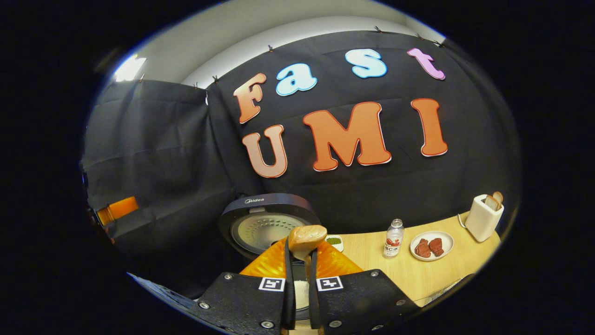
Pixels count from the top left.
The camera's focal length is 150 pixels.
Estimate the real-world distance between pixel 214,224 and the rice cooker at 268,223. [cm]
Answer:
68.3 centimetres
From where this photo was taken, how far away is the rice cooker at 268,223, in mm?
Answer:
292 millimetres
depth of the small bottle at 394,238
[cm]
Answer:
37.3 centimetres
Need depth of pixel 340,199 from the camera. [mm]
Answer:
699 millimetres
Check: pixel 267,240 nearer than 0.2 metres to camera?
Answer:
No
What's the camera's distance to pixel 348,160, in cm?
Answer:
64.3 centimetres
